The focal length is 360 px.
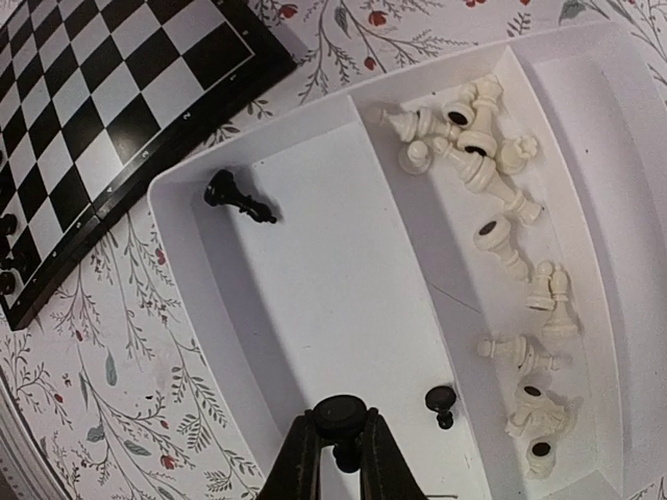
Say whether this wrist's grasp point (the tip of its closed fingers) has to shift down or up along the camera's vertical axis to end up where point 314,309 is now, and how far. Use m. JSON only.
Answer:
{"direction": "up", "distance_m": 0.021}

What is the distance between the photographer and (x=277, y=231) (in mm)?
178

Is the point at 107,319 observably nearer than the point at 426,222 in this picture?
No

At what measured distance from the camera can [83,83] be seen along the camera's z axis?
0.577 feet

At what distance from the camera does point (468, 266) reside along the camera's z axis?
16.5 cm

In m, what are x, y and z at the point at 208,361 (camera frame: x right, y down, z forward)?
(-0.056, 0.051, 0.147)

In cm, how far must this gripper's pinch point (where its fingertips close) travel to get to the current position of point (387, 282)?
8.9

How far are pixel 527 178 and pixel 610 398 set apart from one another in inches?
5.11

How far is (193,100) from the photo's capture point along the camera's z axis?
0.167m

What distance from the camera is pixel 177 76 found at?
6.60 inches

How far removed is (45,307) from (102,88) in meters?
0.164

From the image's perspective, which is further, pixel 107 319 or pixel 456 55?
pixel 107 319

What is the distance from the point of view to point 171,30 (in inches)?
6.60

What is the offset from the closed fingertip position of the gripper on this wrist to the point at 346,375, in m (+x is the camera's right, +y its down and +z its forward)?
(0.004, 0.014, 0.082)

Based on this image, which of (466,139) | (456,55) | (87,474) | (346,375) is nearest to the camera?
(456,55)

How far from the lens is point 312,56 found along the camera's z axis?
17.6cm

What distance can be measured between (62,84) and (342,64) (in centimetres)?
19.5

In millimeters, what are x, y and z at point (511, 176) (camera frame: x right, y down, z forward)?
(88, -35, 160)

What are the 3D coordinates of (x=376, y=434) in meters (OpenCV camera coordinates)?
(0.010, 0.045, 0.078)

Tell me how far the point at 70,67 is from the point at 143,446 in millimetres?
269

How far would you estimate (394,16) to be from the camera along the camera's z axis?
170 millimetres

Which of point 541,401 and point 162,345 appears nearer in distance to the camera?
point 541,401

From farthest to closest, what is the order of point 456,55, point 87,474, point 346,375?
point 87,474
point 346,375
point 456,55

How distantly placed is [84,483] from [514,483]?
1.091ft

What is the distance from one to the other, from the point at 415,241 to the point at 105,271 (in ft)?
0.613

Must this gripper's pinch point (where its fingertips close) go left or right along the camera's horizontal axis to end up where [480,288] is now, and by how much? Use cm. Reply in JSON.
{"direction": "right", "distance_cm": 7.0}

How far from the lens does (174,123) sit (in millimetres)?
168
